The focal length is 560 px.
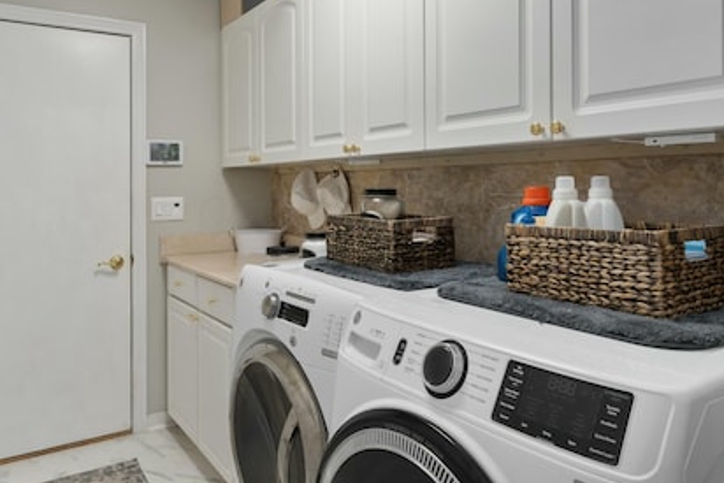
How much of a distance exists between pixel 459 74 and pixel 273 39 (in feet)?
3.80

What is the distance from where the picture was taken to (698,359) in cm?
88

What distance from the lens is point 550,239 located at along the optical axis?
4.03ft

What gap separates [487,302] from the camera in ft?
4.06

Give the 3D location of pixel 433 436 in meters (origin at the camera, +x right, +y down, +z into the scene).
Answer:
(0.11, 0.30, 0.91)

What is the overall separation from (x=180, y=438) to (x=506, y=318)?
218 centimetres

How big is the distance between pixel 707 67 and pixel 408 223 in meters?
0.84

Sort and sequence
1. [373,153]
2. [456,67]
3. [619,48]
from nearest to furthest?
[619,48] → [456,67] → [373,153]

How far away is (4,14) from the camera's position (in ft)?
7.50

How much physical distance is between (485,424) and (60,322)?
2330mm

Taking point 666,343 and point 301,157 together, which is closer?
point 666,343

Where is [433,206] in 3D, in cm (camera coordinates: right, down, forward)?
(26, -14, 212)

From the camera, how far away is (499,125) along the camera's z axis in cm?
148

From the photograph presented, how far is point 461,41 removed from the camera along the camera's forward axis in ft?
5.07

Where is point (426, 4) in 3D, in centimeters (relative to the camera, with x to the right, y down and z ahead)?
(19, -70, 163)

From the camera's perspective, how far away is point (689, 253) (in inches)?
44.3

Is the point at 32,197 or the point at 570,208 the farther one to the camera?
the point at 32,197

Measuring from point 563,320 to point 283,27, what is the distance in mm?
1775

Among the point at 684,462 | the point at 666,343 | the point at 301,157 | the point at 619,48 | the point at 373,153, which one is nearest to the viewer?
the point at 684,462

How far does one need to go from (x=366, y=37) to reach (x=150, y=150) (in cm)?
141

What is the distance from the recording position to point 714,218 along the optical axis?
140 cm

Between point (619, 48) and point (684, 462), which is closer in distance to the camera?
point (684, 462)

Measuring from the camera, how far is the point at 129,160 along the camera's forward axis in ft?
8.76
